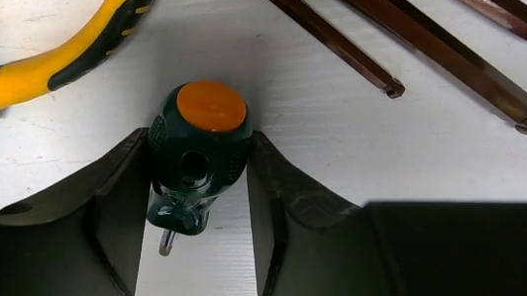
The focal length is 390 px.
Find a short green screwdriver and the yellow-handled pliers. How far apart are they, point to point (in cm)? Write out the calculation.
Short green screwdriver: pixel (199, 141), depth ≈ 11.9 cm
Yellow-handled pliers: pixel (53, 61), depth ≈ 12.6 cm
Difference in the image plane ≈ 5.4 cm
Depth difference = 12.6 - 11.9 = 0.7 cm
Total distance = √(difference in the image plane² + depth difference²) = √(5.4² + 0.7²) = 5.4 cm
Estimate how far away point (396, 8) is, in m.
0.112
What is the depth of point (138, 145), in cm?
12.5
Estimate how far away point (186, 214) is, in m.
0.138
